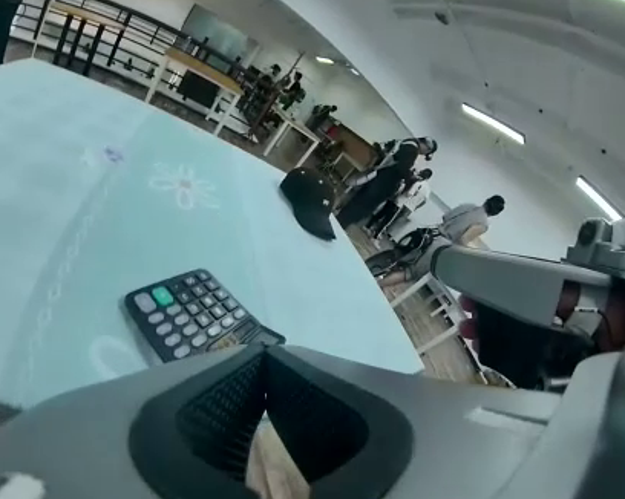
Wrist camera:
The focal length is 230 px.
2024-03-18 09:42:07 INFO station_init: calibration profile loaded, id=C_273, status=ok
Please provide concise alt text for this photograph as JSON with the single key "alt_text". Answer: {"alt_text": "A tilted view past a gripper of a pale table with two items on it, with people and workstations in a room behind."}
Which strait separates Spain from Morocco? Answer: The Strait of Gibraltar
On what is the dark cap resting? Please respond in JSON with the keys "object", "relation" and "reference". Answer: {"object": "dark cap", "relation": "on", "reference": "table"}
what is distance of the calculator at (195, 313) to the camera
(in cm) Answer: Close to 21.9 centimetres.
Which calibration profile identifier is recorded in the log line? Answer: C_273
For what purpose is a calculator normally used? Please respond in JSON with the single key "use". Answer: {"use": "performing arithmetic calculations"}
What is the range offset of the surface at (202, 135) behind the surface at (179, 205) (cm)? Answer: Around 28.6 centimetres, I think.
